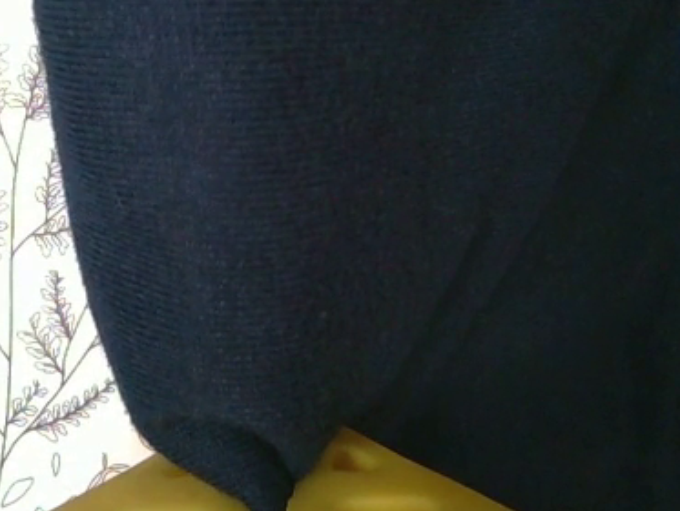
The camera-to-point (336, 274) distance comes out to 0.075 m.
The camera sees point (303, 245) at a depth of 0.069 m.
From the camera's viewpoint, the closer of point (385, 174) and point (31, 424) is point (385, 174).
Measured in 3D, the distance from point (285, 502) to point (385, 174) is 0.036 m.
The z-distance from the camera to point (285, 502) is 0.074 m.
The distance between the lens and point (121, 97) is 0.058 m.
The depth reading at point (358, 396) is 0.088 m.
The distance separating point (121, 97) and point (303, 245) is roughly 0.022 m.
